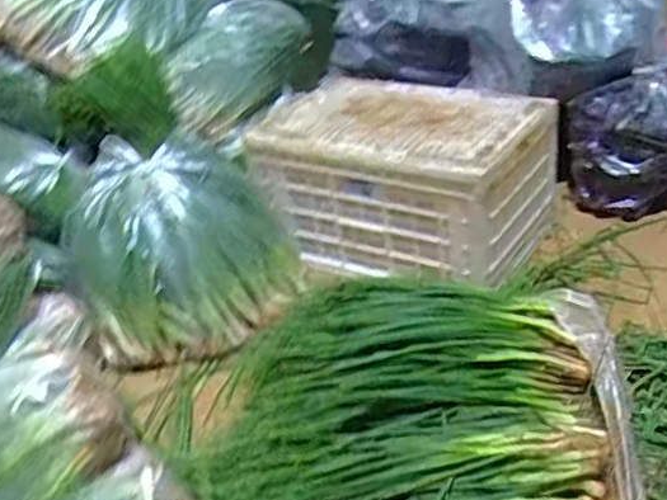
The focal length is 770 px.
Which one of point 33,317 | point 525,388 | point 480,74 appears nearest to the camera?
point 525,388

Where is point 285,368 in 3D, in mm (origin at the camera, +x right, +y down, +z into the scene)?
(-62, 154, 991)

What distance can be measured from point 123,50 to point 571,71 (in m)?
0.88

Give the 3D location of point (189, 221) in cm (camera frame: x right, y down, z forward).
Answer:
(-25.9, -5.1, 141.2)

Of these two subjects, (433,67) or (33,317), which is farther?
(433,67)

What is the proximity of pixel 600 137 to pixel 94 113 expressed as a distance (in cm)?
101.4

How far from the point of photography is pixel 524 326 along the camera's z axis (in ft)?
3.35

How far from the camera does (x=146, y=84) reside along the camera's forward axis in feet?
5.10

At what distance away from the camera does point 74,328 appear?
132.2 cm

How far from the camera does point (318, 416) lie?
3.182 feet

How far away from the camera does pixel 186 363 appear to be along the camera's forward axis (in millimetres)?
1410

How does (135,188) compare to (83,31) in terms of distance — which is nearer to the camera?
(135,188)

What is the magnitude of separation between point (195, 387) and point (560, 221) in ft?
2.77

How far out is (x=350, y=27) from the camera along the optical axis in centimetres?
179.2

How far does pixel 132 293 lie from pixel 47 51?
58.1 centimetres

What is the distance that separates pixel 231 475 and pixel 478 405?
1.105ft

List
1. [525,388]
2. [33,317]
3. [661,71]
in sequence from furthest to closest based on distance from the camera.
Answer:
[661,71], [33,317], [525,388]

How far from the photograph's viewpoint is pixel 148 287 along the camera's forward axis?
54.57 inches

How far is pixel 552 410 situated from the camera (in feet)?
3.22

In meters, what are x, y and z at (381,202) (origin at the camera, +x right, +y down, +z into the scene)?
(0.093, -0.090, 1.456)

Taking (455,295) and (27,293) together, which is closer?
(455,295)

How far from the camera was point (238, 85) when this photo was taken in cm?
162.7

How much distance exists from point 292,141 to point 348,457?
2.482 feet
